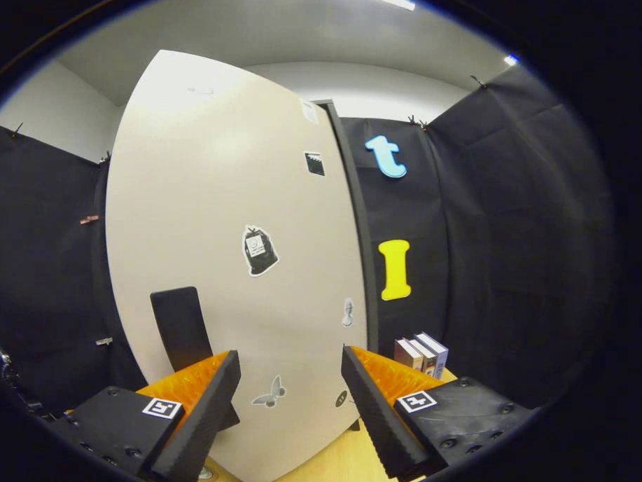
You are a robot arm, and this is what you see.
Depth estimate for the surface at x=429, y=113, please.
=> Around 128.2 cm.
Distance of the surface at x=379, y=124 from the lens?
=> Around 118.2 cm.
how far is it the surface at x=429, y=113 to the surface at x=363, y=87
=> Around 52.5 cm.
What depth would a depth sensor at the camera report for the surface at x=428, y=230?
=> Around 113.2 cm.
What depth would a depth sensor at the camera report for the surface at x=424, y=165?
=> Around 118.8 cm.
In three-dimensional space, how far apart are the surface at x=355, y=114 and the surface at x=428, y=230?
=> Around 87.3 cm.
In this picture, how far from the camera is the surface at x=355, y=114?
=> Around 116.5 cm.
